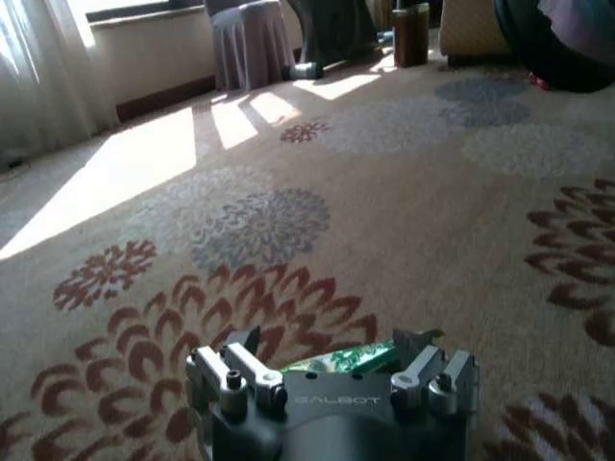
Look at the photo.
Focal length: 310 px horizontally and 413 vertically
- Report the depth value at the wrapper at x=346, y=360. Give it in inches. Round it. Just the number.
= 15
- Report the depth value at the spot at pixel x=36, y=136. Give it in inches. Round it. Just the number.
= 69
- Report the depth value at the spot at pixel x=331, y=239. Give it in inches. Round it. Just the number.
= 26
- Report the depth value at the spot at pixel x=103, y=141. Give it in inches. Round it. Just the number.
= 70
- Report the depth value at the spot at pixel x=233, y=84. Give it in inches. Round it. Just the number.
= 94
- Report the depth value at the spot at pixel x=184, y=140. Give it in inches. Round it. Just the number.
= 58
